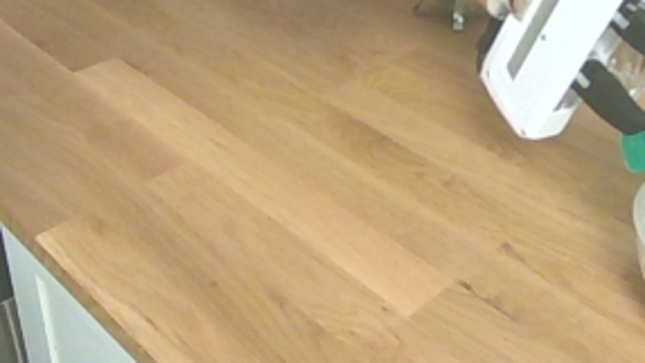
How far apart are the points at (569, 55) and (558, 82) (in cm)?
2.3
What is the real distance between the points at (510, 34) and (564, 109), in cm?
6.8
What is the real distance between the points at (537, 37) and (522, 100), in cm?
5.1
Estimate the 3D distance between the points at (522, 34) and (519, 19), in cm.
1.2
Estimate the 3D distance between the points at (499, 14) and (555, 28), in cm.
5.6
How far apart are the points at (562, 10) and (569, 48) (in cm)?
2.7
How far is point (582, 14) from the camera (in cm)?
60.1
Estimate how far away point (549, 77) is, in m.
0.633
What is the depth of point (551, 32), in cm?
62.6
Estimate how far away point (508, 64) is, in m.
0.669
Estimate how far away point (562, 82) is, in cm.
62.6
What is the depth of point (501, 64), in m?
0.675
